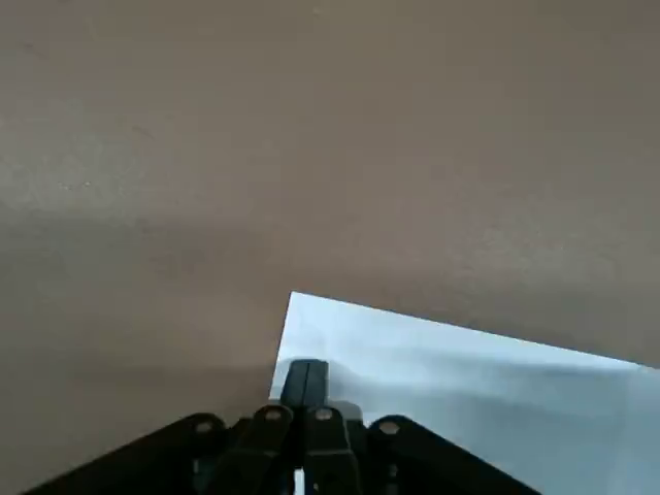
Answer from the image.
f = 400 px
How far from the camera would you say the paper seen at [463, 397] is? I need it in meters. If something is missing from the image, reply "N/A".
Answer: approximately 0.16 m
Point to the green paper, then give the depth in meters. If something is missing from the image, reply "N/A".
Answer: N/A
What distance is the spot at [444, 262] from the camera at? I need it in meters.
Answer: approximately 0.16 m
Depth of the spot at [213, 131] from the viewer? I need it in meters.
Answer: approximately 0.15 m
